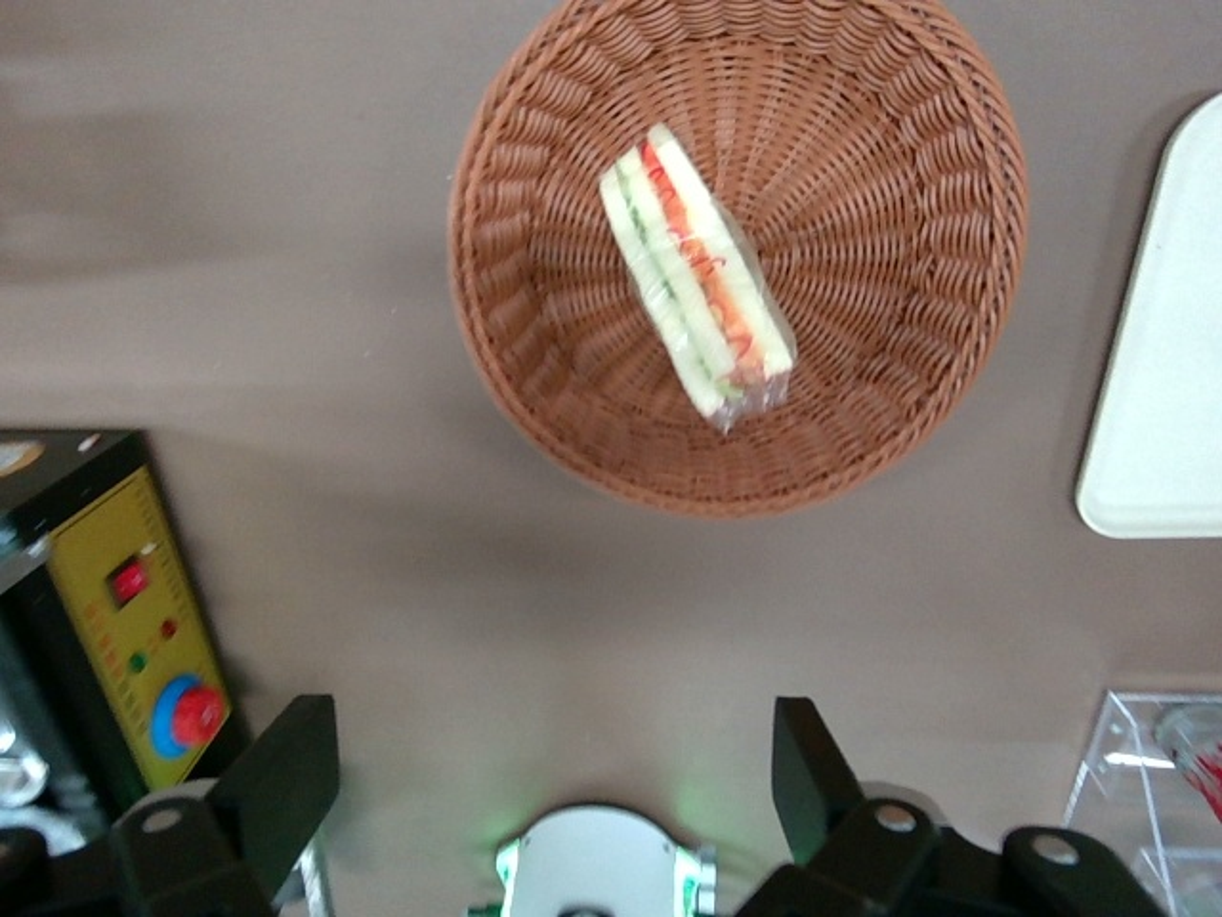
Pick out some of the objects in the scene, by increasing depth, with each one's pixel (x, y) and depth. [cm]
- wrapped sandwich: [697, 276]; 34.8 cm
- brown wicker basket: [871, 157]; 39.0 cm
- white plastic tray: [1152, 469]; 47.3 cm
- yellow black control box: [107, 644]; 47.4 cm
- clear plastic container: [1129, 793]; 60.1 cm

